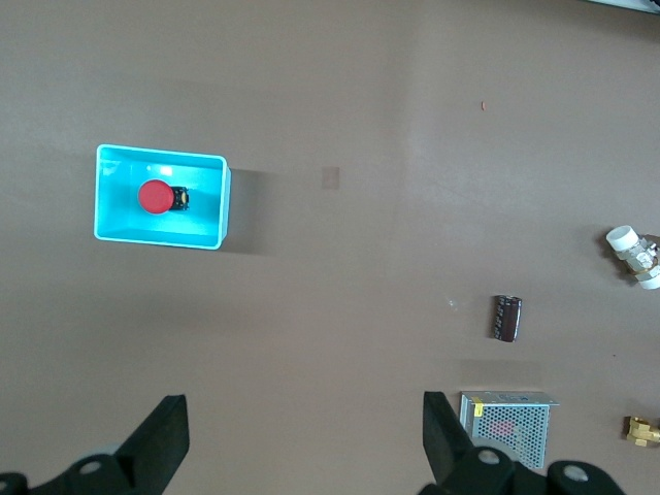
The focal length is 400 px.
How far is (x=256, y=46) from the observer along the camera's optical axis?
51.4 centimetres

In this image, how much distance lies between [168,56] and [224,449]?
1.765 feet

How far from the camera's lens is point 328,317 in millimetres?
558

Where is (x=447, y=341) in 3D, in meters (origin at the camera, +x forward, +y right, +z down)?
(0.575, 0.164, 0.130)

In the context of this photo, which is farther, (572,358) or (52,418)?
(572,358)

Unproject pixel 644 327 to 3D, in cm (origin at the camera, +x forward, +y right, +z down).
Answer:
(59.5, 46.7, 11.3)

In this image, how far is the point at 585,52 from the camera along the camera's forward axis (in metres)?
0.55

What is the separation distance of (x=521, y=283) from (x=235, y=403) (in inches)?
17.42

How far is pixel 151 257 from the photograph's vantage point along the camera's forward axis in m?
0.53

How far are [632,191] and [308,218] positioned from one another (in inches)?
18.42

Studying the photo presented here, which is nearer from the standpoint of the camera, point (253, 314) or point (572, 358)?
point (253, 314)

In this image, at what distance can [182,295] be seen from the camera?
1.772 feet

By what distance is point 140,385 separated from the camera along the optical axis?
21.59 inches

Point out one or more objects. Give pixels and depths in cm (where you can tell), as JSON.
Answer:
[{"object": "button", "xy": [156, 197], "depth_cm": 44.8}, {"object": "box", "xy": [213, 202]}]

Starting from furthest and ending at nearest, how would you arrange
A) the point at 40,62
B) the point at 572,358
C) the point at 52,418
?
1. the point at 572,358
2. the point at 52,418
3. the point at 40,62

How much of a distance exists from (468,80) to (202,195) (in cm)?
39.0

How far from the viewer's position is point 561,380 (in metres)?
0.59

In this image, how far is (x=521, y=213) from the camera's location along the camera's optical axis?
22.18 inches
